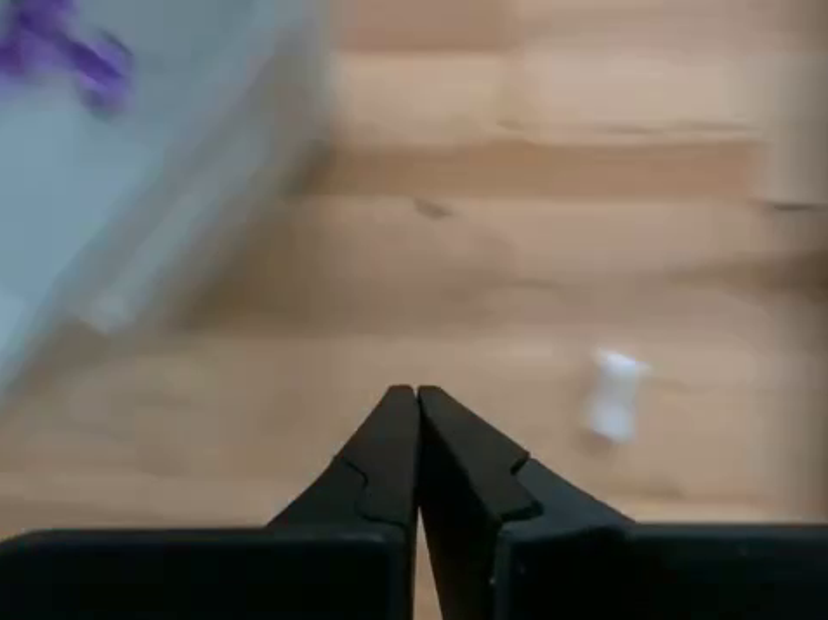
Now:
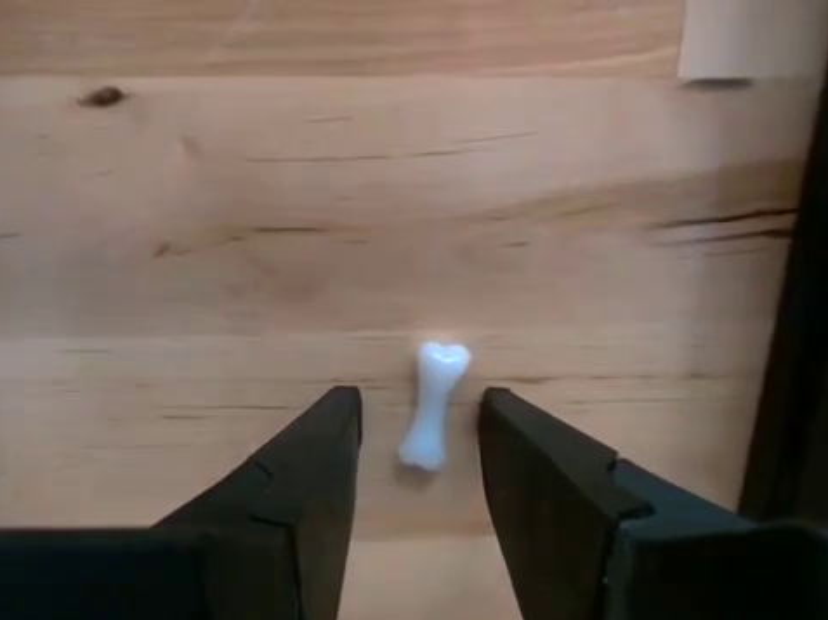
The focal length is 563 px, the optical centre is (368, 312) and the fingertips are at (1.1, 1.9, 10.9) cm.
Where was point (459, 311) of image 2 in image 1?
[624, 334]
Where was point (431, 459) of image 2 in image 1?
[613, 431]
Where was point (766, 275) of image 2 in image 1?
out of view
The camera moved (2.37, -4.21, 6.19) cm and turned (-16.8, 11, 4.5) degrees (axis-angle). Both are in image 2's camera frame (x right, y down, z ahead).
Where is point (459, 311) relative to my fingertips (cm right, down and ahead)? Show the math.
In image 1: (624, 334)
Lens distortion: small
With the camera's turn undone = (624, 334) rotated by (16.8, -11, -4.5) degrees = (503, 154)
Parallax in y = 154 - 311 = -157 px
Pixels from centre = 154 - 312 = -158 px
Depth = (focal length · move down - pixels from centre · move ahead) / parallax = (563 · (-4.21) - (-158) · 6.19) / (-157) = (-2370.23 - (-978.02)) / (-157) = -1392.21 / (-157) = 8.9 cm
Right of the camera = (x - centre x) · depth / focal length = (459 - 368) · 8.9 / 563 = 1.4 cm
Down from the camera = (y - centre y) · depth / focal length = (311 - 312) · 8.9 / 563 = 0.0 cm
From the fingertips = (right, down, depth) - fingertips = (1.4, 0.0, 8.9) - (1.1, 1.9, 10.9) = (0.3, -1.9, -2.0) cm
Between the fingers? no
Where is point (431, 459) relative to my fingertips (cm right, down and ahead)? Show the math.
In image 1: (613, 431)
Lens distortion: small
With the camera's turn undone = (613, 431) rotated by (16.8, -11, -4.5) degrees = (492, 248)
Parallax in y = 248 - 459 = -211 px
Pixels from centre = 248 - 312 = -64 px
Depth = (focal length · move down - pixels from centre · move ahead) / parallax = (563 · (-4.21) - (-64) · 6.19) / (-211) = (-2370.23 - (-396.16)) / (-211) = -1974.07 / (-211) = 9.4 cm
Right of the camera = (x - centre x) · depth / focal length = (431 - 368) · 9.4 / 563 = 1.1 cm
Down from the camera = (y - centre y) · depth / focal length = (459 - 312) · 9.4 / 563 = 2.5 cm
From the fingertips = (right, down, depth) - fingertips = (1.1, 2.5, 9.4) - (1.1, 1.9, 10.9) = (0.0, 0.6, -1.5) cm
Between the fingers? yes
